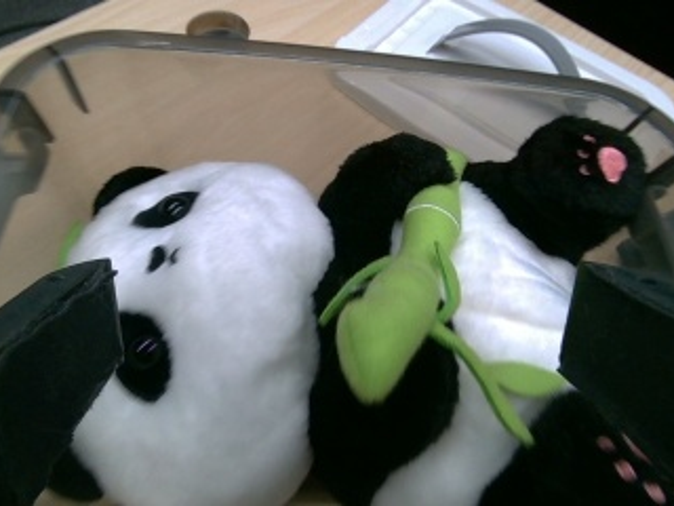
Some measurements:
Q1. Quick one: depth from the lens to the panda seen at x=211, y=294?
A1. 12.7 centimeters.

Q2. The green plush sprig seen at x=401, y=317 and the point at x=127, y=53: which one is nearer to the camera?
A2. The green plush sprig seen at x=401, y=317.

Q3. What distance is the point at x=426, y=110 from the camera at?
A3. 18.3 centimeters.

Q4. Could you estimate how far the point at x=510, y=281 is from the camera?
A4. 15.5 centimeters.

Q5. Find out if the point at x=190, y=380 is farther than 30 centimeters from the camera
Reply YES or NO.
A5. NO.

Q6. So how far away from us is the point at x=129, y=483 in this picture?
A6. 12.7 centimeters.

